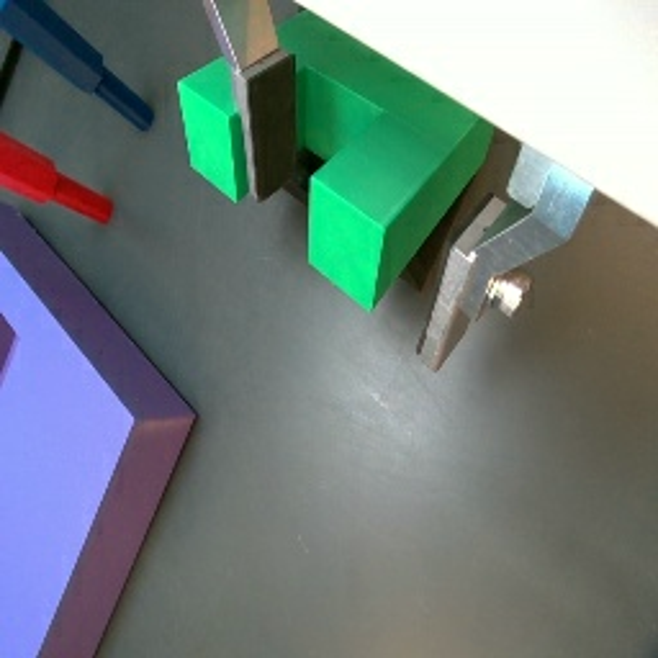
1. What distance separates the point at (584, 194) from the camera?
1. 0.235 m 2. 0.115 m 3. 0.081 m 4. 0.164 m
3
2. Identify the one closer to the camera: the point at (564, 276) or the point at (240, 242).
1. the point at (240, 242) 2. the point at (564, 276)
2
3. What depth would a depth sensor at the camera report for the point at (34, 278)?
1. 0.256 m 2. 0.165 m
1
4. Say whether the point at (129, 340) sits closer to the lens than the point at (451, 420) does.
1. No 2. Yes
1
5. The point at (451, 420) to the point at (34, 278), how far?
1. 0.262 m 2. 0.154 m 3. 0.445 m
1
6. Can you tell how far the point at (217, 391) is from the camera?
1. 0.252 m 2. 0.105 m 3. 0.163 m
1
